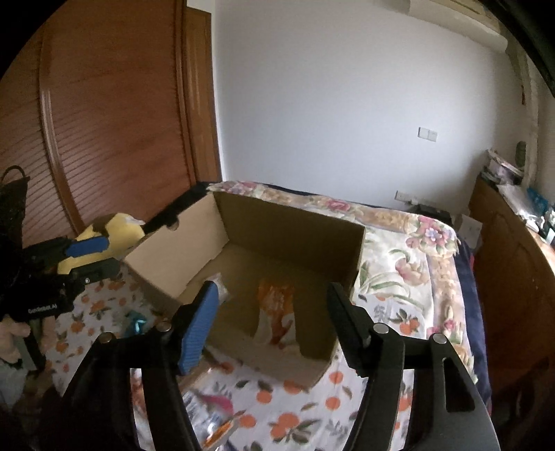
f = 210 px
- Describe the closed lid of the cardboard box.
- The cardboard box is open, not closed.
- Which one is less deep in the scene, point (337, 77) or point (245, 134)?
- point (337, 77)
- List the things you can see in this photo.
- An open cardboard box, a bed with a floral sheet, several small items on the sheet, black gripper fingers, a wooden door, an air conditioner and wall sockets.
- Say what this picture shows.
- A black gripper is held over a bed with a floral sheet, where an open cardboard box with a couple of items inside stands near a few loose items, in a room with white walls.
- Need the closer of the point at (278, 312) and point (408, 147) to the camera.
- the point at (278, 312)
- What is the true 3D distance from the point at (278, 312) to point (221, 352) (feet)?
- about 0.4 ft
